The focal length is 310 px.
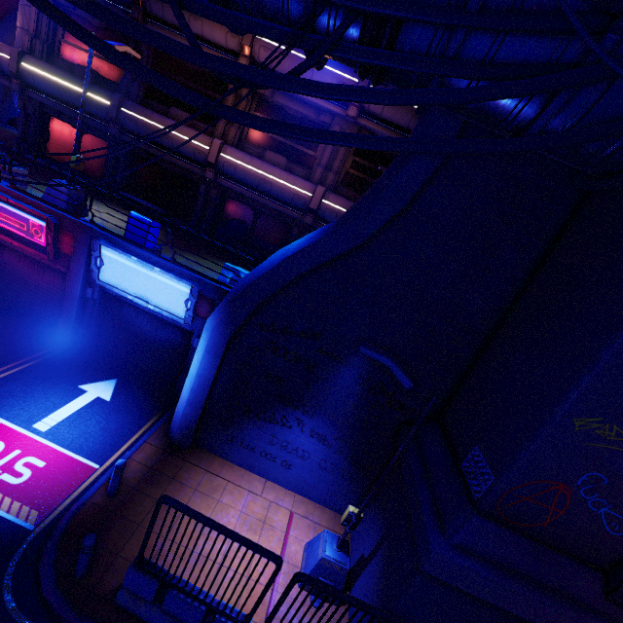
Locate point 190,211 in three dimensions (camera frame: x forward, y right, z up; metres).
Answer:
(16.22, -6.31, 5.20)

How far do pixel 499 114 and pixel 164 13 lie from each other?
1556cm

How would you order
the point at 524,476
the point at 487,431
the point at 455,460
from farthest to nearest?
the point at 455,460 → the point at 487,431 → the point at 524,476

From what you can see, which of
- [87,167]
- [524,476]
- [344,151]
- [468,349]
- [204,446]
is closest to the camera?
[524,476]

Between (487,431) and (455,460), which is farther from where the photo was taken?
(455,460)

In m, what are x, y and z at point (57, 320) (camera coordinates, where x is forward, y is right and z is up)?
(12.45, -10.14, -0.37)

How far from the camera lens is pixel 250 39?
41.3ft

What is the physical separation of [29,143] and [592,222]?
23279mm

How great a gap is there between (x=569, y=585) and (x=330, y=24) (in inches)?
389

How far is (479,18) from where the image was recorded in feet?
12.0

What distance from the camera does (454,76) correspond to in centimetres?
407

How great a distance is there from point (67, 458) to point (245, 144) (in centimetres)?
1385

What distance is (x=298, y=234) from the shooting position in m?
15.2

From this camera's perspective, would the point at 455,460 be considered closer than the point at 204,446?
Yes

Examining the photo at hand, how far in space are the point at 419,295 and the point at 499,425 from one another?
129 inches

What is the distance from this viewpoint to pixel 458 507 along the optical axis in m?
5.89

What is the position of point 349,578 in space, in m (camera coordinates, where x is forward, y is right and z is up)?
(8.18, 1.01, -7.02)

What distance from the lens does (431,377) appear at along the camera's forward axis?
8242 mm

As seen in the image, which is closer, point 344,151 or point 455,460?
point 455,460

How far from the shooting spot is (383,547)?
24.0ft

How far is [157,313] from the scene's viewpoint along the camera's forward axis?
11.6m

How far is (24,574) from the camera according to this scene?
5.99 m

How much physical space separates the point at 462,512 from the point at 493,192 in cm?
658
